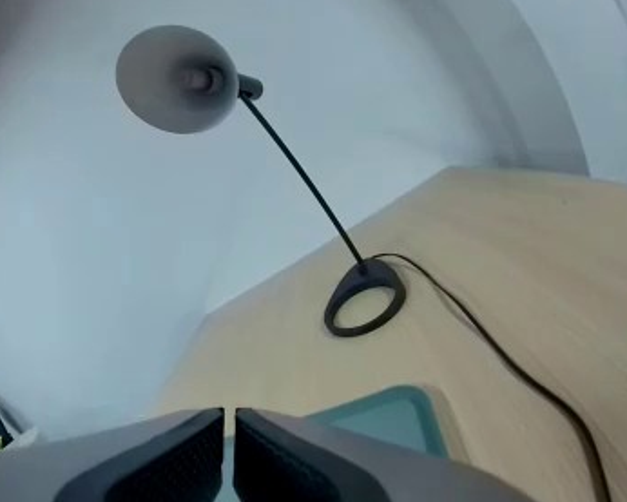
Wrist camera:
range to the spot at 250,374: 0.458 metres
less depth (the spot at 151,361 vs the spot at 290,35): the spot at 290,35
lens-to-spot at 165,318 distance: 0.949 metres
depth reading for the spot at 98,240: 0.842 metres
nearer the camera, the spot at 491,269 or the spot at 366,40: the spot at 491,269
